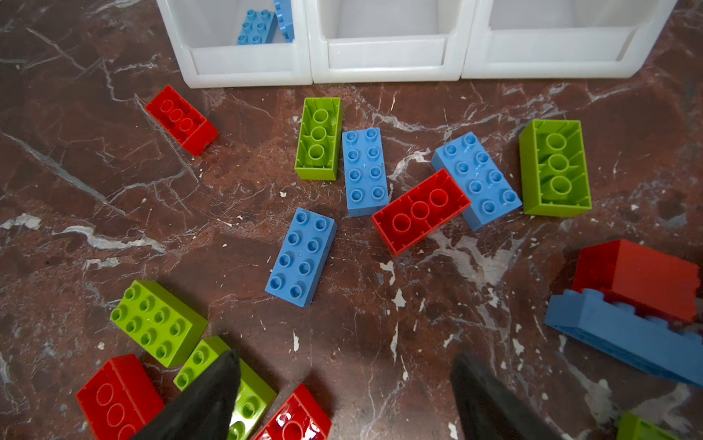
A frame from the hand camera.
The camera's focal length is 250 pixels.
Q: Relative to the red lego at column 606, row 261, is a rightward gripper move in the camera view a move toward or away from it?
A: toward
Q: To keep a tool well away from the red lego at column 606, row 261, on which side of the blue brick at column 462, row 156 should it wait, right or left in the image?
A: left
